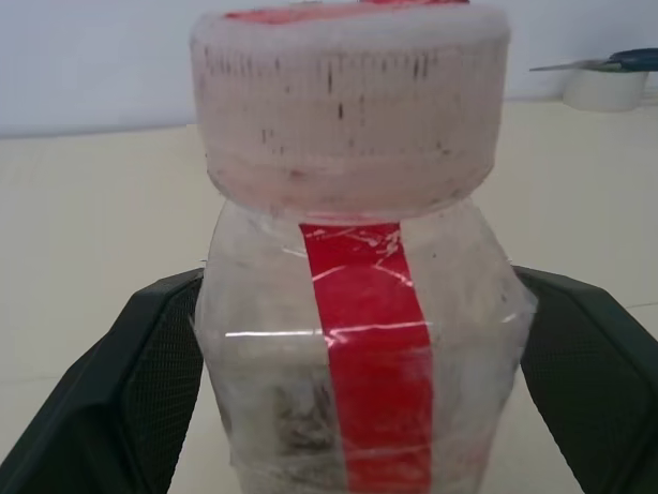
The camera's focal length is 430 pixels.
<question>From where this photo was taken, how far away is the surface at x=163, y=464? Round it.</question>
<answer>0.07 metres</answer>
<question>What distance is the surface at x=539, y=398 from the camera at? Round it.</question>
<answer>0.08 metres</answer>
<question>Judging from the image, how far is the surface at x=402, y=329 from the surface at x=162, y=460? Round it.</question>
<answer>0.04 metres</answer>
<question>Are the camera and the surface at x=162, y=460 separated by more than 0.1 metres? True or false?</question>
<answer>False</answer>
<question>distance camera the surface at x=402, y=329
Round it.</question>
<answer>0.06 metres</answer>
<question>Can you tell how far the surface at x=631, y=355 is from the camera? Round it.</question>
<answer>0.06 metres</answer>
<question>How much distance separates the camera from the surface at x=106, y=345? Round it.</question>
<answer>0.06 metres</answer>
